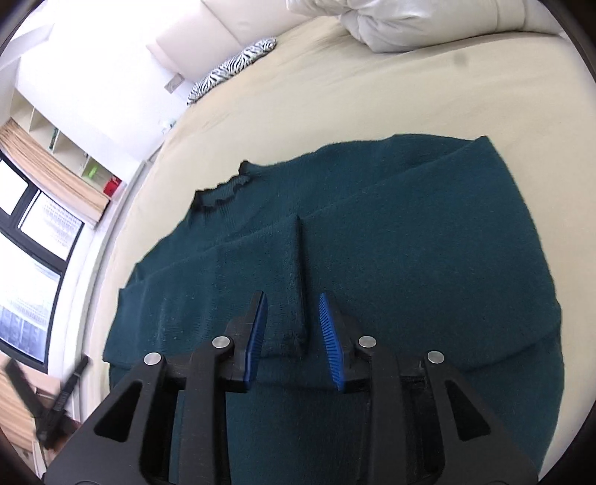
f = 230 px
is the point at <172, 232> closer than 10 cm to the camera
no
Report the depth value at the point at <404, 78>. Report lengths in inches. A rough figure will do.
8 in
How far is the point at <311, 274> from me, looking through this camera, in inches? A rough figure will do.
6 in
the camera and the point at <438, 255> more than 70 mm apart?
yes
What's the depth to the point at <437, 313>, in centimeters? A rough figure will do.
10 cm
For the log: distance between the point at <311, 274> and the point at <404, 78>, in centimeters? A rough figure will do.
26 cm
